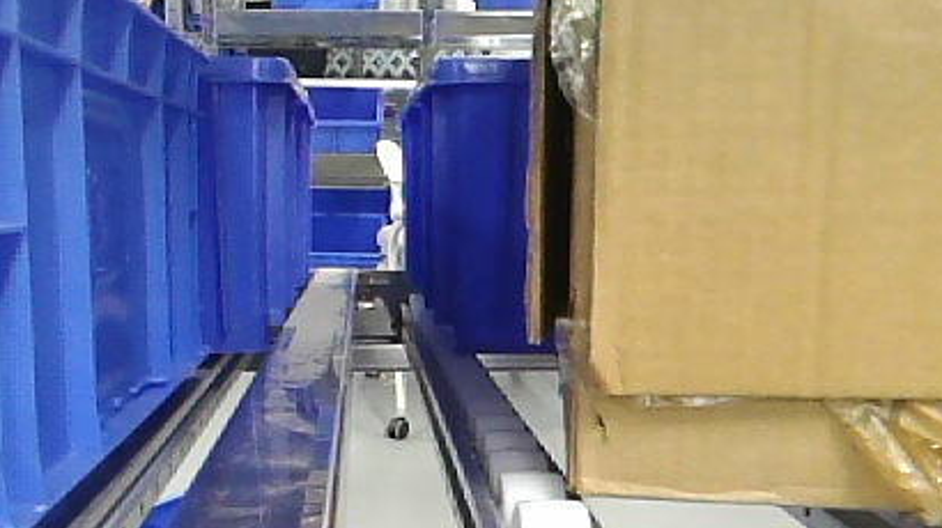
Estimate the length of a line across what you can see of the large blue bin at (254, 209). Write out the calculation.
Actual span ≈ 18.1 cm
Opposite edges: (251, 351), (259, 59)
Apparent span = sqrt((259 - 251)^2 + (351 - 59)^2) = 292 px
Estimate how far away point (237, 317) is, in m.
0.71
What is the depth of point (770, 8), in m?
0.32
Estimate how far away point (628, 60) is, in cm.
32.5
